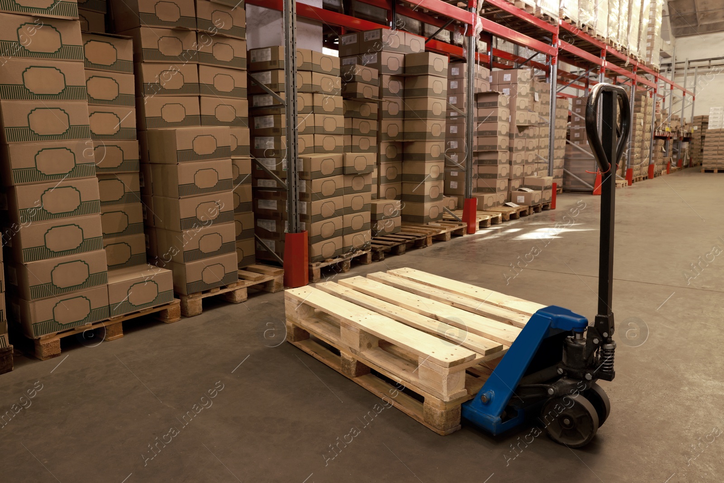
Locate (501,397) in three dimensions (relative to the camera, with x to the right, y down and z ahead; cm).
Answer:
(67, 75, 252)

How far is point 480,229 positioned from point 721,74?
2447cm

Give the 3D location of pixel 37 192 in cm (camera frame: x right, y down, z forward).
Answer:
(-210, -32, 339)

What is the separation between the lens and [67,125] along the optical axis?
11.4 ft

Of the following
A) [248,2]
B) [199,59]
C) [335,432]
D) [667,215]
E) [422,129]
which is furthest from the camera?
[667,215]

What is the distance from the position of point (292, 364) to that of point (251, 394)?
18.5 inches

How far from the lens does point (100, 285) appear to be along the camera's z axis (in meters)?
3.74

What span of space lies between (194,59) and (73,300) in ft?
7.65

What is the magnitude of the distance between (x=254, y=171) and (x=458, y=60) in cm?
787

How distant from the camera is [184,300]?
14.3ft

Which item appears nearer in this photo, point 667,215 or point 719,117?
point 667,215

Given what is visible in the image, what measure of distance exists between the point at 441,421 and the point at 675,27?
2975 cm

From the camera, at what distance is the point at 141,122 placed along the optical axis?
14.6 feet

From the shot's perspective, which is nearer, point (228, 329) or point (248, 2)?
point (228, 329)

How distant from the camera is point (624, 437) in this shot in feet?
8.43

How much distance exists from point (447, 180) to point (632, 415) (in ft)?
22.3

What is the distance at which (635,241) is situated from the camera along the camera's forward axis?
7.55 m

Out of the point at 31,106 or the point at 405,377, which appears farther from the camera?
the point at 31,106

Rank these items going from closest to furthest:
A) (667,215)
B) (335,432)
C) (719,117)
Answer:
(335,432) < (667,215) < (719,117)

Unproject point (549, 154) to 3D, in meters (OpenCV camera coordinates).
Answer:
(4.03, -1.87, 11.27)

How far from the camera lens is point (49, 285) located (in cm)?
348

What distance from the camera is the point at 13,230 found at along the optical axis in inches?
134

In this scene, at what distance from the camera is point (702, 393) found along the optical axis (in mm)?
3021
